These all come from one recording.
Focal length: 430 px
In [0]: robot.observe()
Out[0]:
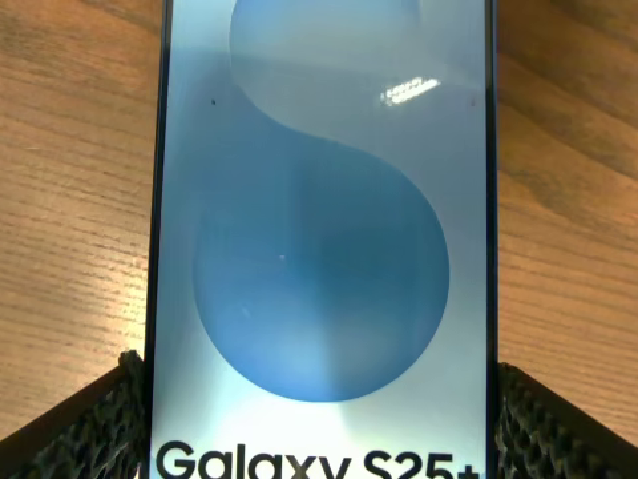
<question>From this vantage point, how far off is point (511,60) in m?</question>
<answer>0.126</answer>
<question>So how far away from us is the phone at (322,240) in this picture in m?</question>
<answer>0.088</answer>
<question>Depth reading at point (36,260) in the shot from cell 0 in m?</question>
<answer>0.140</answer>
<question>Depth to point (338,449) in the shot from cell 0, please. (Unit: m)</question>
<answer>0.090</answer>
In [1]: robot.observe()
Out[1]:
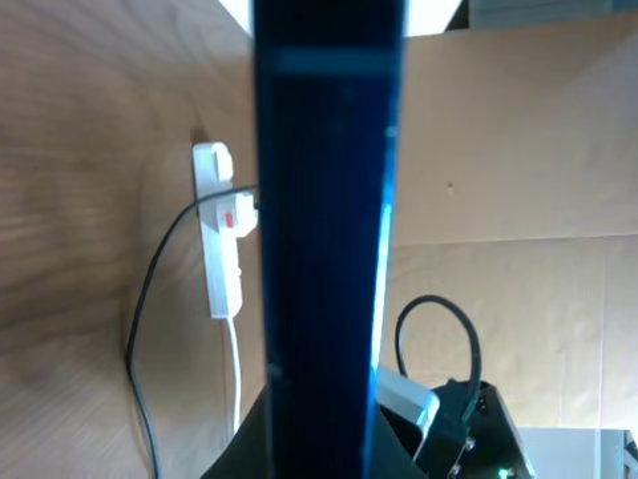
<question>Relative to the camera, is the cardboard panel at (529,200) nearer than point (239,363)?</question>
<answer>Nope</answer>
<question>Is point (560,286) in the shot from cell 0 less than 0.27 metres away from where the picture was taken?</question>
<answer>Yep</answer>
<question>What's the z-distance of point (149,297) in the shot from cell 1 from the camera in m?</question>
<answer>0.377</answer>
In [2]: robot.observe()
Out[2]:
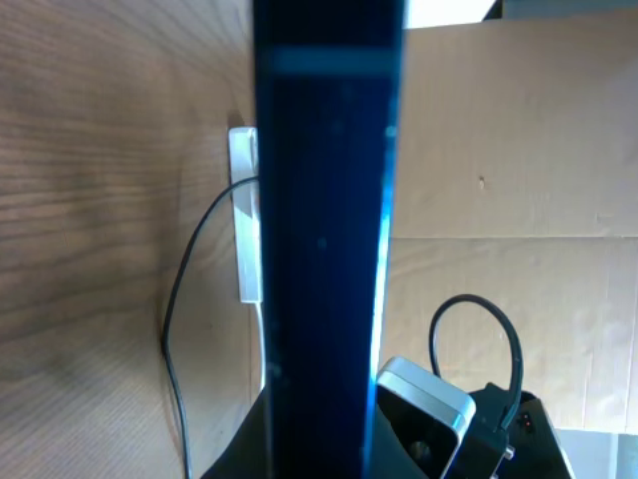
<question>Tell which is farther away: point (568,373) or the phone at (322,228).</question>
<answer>point (568,373)</answer>
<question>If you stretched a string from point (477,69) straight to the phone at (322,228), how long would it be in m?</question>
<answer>0.848</answer>
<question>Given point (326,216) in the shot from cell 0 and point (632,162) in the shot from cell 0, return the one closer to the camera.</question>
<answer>point (326,216) in the shot from cell 0</answer>
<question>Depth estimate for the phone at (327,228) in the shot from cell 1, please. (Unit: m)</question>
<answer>0.047</answer>
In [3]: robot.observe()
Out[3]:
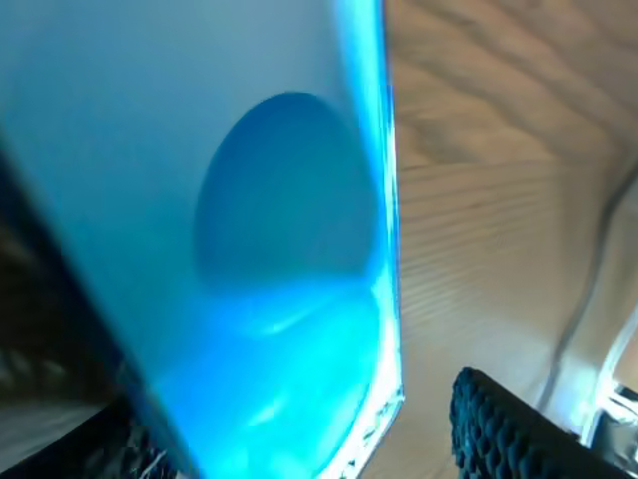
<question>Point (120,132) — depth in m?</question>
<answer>0.063</answer>
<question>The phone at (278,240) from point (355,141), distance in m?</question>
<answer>0.028</answer>
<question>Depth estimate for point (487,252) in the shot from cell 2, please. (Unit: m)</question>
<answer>0.843</answer>
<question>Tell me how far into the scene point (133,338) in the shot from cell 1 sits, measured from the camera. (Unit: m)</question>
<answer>0.341</answer>
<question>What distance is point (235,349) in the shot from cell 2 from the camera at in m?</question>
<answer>0.504</answer>
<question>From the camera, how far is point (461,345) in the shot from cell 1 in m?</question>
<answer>0.881</answer>
